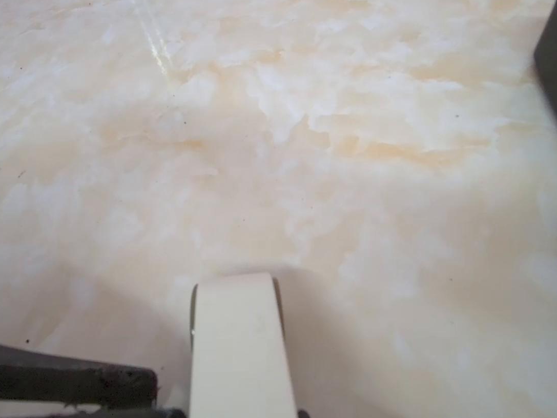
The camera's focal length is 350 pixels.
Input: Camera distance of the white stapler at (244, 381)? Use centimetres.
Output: 7 cm
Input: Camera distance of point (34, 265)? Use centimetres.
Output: 15 cm
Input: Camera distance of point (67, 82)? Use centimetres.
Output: 23 cm
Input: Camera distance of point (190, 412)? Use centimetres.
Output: 7 cm
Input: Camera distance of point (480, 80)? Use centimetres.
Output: 17 cm
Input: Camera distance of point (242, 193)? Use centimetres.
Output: 16 cm
